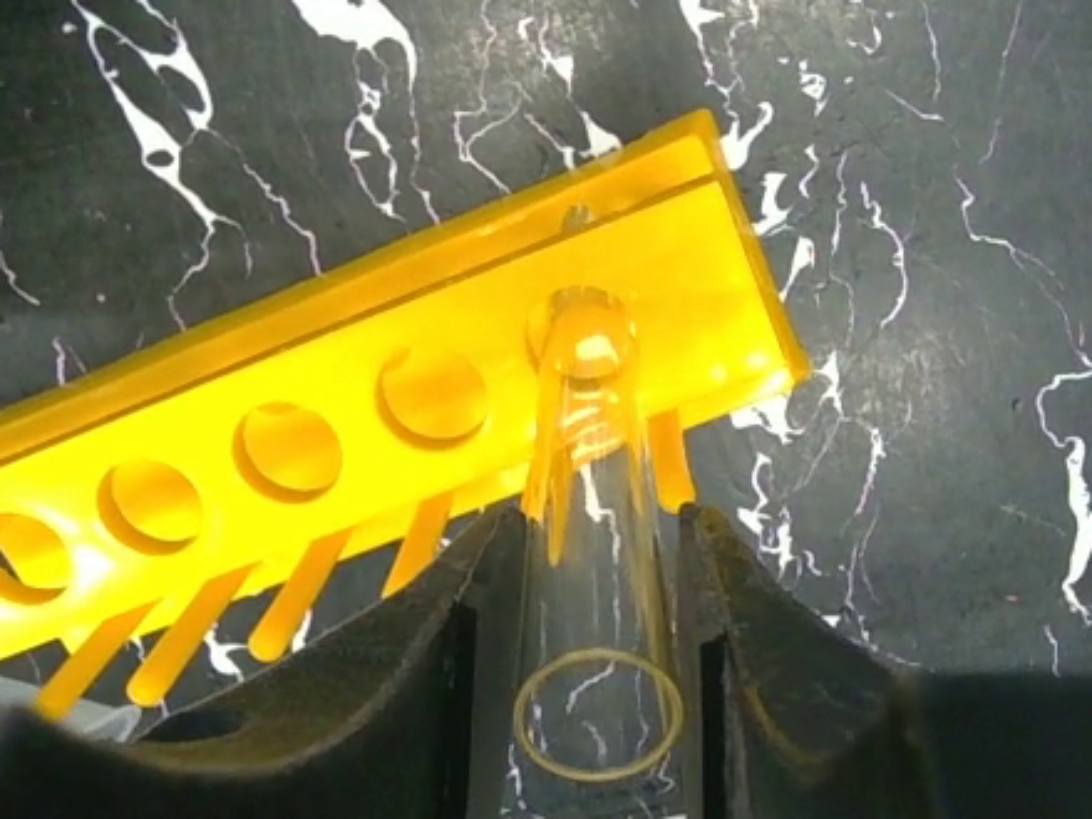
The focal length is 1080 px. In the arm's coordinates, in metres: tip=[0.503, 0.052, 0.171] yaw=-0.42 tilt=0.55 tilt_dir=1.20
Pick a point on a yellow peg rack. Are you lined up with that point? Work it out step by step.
Yellow peg rack: at (304, 433)
Going straight down, the gripper lands at: (595, 527)
Error right in the image ≈ -0.064 m
Error up in the image ≈ -0.010 m (measured parallel to the ground, though from here the point appears above the landing spot)
Image right, in the arm's axes = (cos(yaw), sin(yaw)) = (cos(-0.42), sin(-0.42)) = (0.913, -0.408)
Image up, in the arm's axes = (-sin(yaw), cos(yaw)) = (0.408, 0.913)
Move = error right × image right + error up × image up = -0.064 × (0.913, -0.408) + (-0.010) × (0.408, 0.913) = (-0.063, 0.017) m
Goal = tip + move = (0.503, 0.052) + (-0.063, 0.017) = (0.440, 0.069) m
Distance to move = √((-0.063)² + 0.017²) = 0.065 m
Lined up (within 0.02 m)? 0.065 ≥ 0.02, so no
